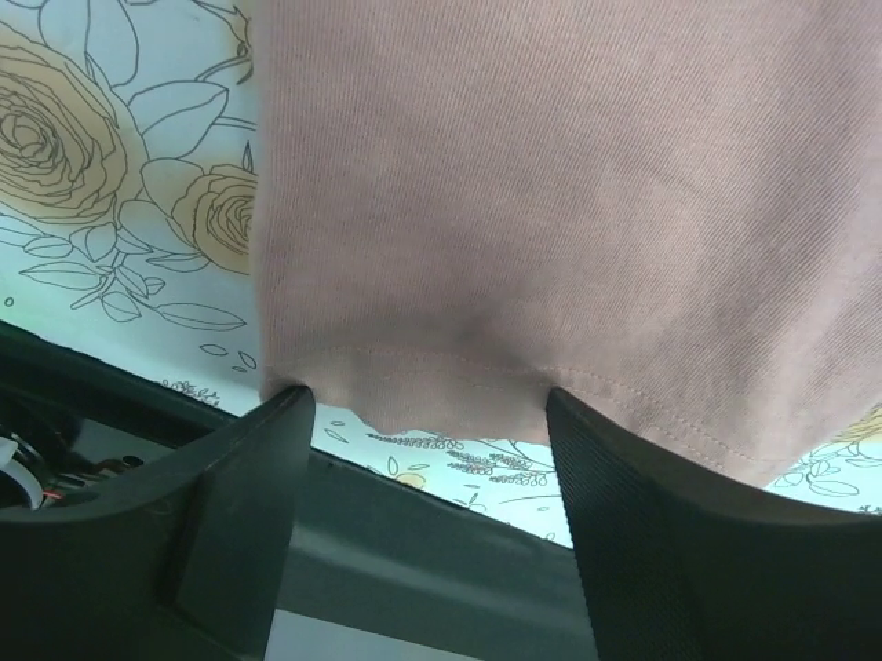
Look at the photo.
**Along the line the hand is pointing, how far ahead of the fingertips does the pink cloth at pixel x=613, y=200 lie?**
0.4 inches

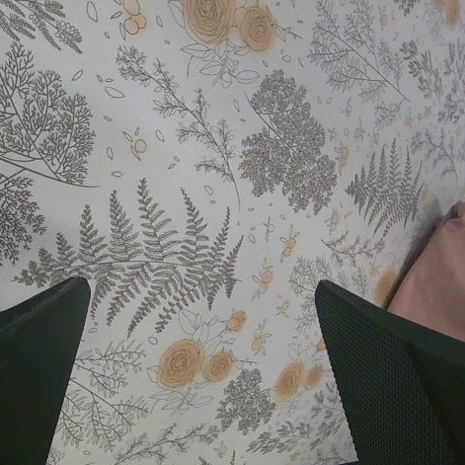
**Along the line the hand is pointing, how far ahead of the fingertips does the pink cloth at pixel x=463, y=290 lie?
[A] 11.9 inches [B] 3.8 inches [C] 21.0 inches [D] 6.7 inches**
D

